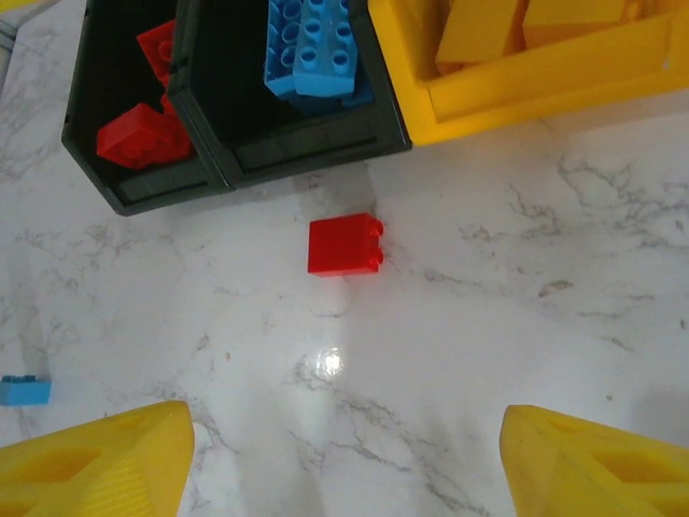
Q1. distance the loose red lego located at (346, 246) and the small blue lego located at (25, 390)
a: 325 millimeters
b: 168 millimeters
A1. a

Q2. What's farther from the viewpoint: the loose red lego located at (346, 246) or the small blue lego located at (25, 390)?
a: the small blue lego
b: the loose red lego
A2. a

Q3. Quick check: width of the loose red lego located at (346, 246)?
a: 42 millimeters
b: 69 millimeters
c: 25 millimeters
A3. a

